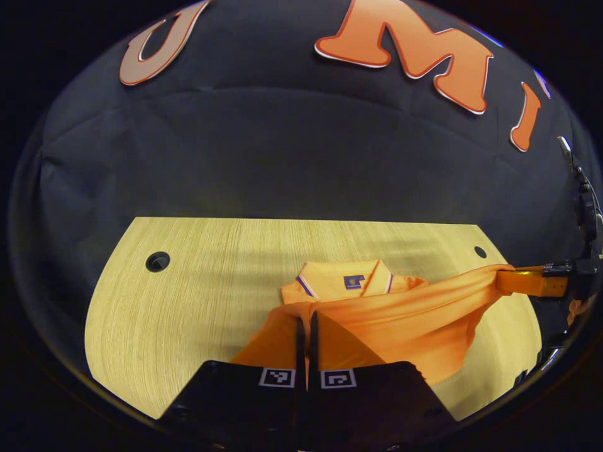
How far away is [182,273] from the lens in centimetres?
32.0

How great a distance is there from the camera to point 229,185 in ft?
1.28

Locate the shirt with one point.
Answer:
(409,314)

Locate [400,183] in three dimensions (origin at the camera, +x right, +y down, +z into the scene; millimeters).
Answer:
(217, -107, 398)

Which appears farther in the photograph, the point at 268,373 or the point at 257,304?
the point at 257,304

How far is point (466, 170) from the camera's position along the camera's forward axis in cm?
34.5

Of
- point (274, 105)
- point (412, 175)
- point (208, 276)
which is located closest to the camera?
point (274, 105)

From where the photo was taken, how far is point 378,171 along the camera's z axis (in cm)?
37.6

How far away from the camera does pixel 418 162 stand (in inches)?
13.73

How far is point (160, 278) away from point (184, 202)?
20.3 centimetres

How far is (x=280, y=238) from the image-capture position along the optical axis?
0.43 m

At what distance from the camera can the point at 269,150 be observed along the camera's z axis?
0.34 meters

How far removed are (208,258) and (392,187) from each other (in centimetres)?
42.1

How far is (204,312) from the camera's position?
0.871 ft

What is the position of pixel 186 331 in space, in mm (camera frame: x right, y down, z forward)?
(-178, 180, 230)

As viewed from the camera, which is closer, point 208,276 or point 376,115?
point 376,115

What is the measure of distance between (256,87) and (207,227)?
34.8 centimetres

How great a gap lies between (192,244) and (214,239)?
0.05m
